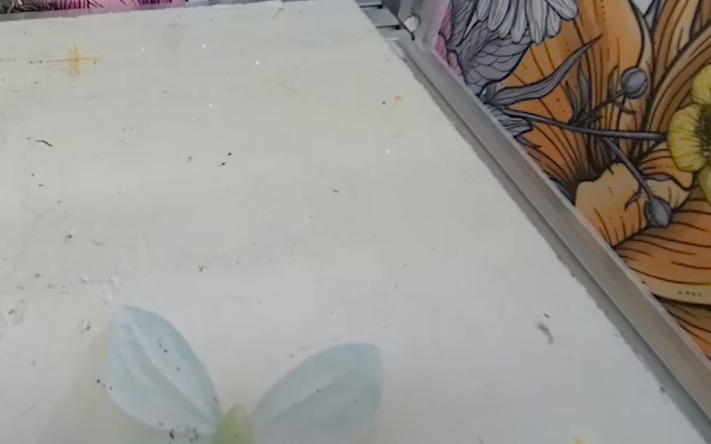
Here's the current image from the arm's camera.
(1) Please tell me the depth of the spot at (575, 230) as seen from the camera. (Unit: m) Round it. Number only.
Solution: 0.39
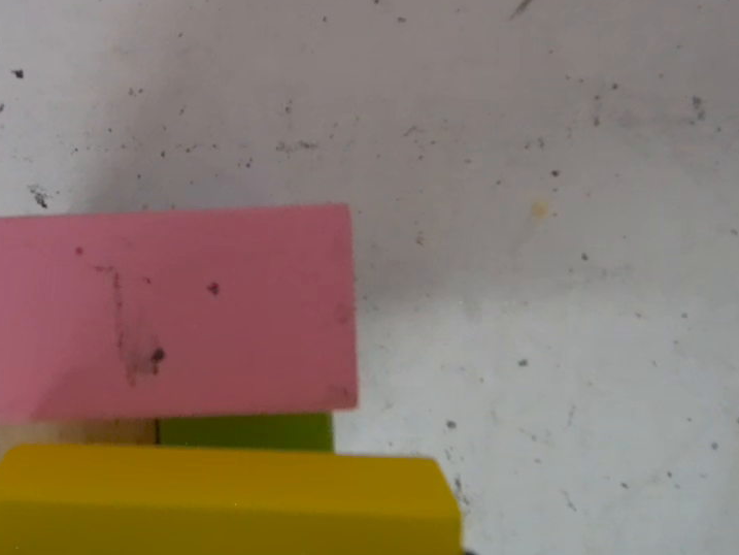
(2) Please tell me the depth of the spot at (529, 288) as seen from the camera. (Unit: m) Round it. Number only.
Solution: 0.19
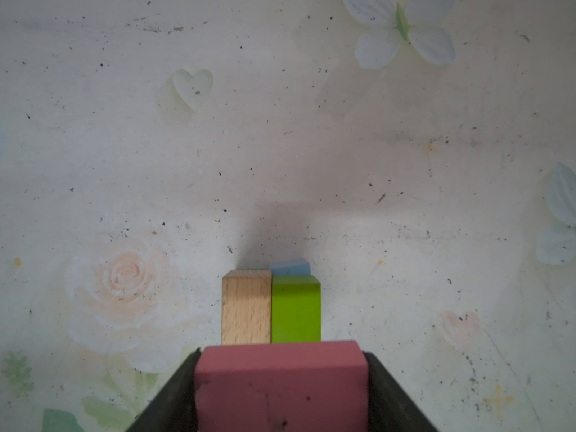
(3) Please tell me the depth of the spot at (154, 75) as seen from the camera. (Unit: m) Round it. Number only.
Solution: 0.21
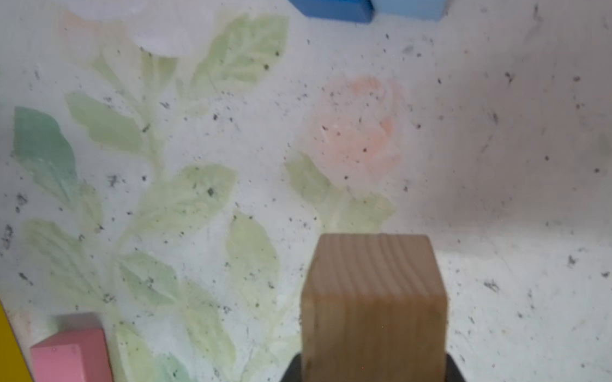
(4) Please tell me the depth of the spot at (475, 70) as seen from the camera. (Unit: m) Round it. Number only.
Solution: 0.14
